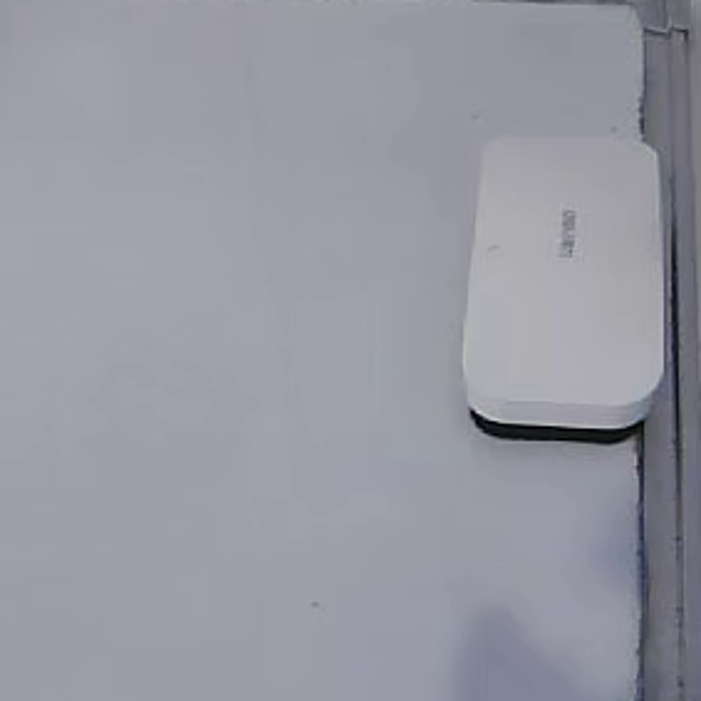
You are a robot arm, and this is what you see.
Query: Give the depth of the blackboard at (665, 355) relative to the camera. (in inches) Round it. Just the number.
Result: 16
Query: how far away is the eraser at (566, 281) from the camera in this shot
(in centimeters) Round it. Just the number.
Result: 40
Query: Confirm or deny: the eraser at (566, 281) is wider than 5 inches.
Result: no
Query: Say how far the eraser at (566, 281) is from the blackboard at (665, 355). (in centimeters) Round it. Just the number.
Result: 4
